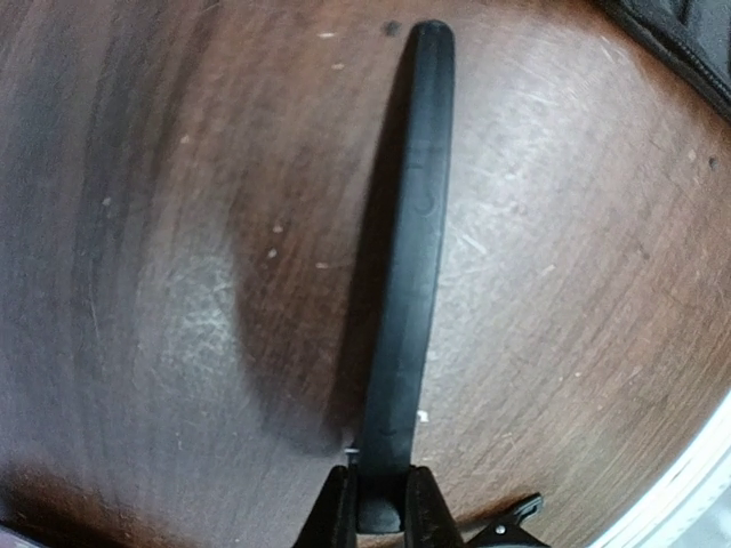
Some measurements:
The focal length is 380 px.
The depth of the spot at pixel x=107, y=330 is 0.08 m.
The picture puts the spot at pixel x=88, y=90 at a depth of 0.06 m.
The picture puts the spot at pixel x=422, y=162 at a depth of 0.07 m.
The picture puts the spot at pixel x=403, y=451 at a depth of 0.08 m.
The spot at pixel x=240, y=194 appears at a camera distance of 0.07 m.
